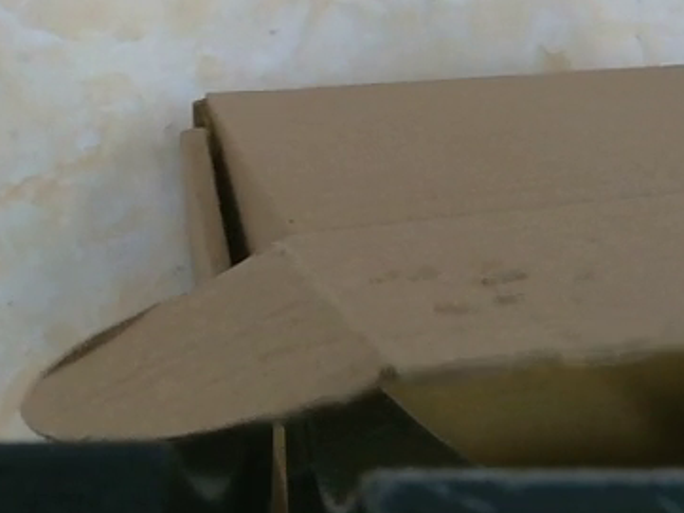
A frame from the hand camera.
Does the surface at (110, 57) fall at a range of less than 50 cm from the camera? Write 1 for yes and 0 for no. 1
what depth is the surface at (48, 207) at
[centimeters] I'd say 21.4 cm.
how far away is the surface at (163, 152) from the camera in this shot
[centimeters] Approximately 22.8 cm.
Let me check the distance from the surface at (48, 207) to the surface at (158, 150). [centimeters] It comes to 3.4 cm.
